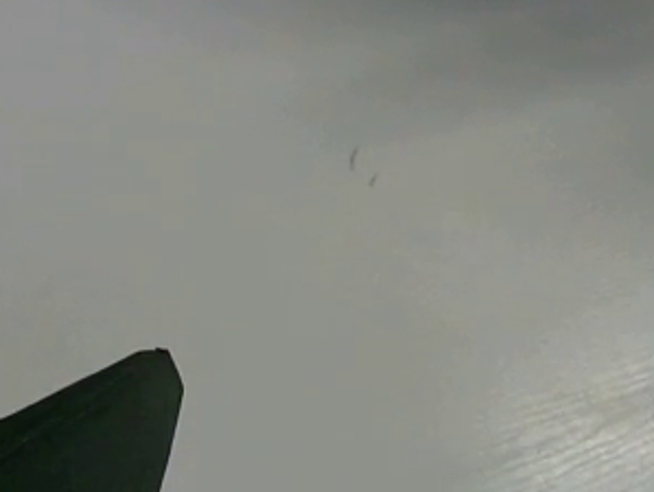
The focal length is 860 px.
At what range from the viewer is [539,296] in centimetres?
43.8

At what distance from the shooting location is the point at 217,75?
0.498 m

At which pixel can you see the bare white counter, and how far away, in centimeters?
[399,176], 46.8 centimeters

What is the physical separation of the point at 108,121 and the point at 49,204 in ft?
0.183

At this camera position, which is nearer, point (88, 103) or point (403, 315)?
point (403, 315)

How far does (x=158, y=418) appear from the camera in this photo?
0.490ft

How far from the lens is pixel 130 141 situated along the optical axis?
49.0 centimetres

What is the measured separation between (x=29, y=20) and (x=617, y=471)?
411 mm

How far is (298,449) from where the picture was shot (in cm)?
42.6

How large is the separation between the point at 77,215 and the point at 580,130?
10.90 inches

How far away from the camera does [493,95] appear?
47.8cm

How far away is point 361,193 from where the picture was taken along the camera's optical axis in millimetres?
467

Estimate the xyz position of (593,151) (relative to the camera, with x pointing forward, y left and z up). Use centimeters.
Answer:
(46.1, -14.8, 5.2)

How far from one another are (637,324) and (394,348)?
0.127 m

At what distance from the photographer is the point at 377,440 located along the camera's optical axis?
16.67 inches

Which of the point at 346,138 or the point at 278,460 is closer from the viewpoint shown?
the point at 278,460

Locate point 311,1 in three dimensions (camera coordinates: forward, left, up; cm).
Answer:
(50.8, 0.8, 14.3)
